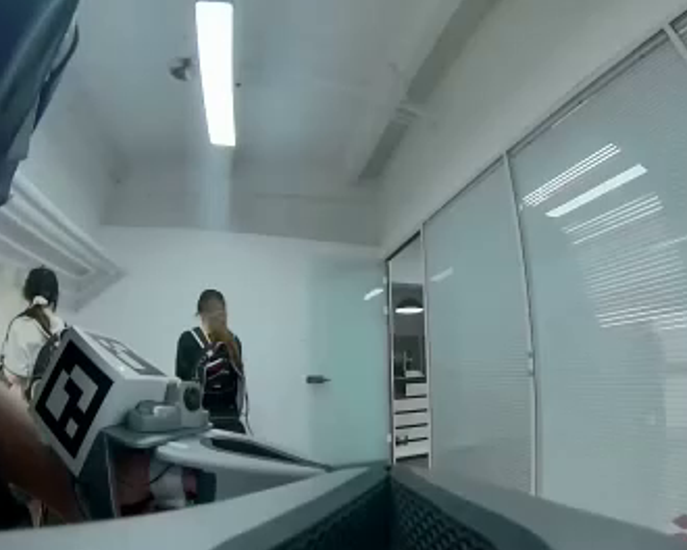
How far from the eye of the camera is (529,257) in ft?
5.008

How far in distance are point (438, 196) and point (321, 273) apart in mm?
1574

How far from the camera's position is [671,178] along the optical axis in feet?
2.616

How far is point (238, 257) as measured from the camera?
3.432 m

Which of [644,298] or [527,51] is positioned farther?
[527,51]

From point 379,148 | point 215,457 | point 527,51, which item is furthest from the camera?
point 379,148

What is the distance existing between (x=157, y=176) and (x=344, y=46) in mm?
2506

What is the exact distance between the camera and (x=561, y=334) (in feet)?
4.123

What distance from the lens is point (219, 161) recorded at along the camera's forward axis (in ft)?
11.997

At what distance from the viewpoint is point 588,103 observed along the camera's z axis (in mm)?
1190

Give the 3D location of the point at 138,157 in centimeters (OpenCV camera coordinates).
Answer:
(-236.3, -137.8, 335.1)

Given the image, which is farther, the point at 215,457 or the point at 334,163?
the point at 334,163

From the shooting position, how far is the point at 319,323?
133.37 inches

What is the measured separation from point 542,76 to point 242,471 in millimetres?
2179

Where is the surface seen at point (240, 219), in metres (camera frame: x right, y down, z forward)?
(-1.154, -0.624, 3.541)

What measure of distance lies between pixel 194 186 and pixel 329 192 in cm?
156.7

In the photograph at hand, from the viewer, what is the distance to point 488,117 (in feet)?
6.403

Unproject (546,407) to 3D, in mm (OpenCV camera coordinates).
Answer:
(996, 643, 1263)

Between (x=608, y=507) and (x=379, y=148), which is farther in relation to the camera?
(x=379, y=148)

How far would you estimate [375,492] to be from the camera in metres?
0.087

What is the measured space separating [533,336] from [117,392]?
1706 mm

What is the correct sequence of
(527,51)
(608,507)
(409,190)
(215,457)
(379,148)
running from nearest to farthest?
(215,457) < (608,507) < (527,51) < (409,190) < (379,148)

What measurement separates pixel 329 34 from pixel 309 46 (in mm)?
203
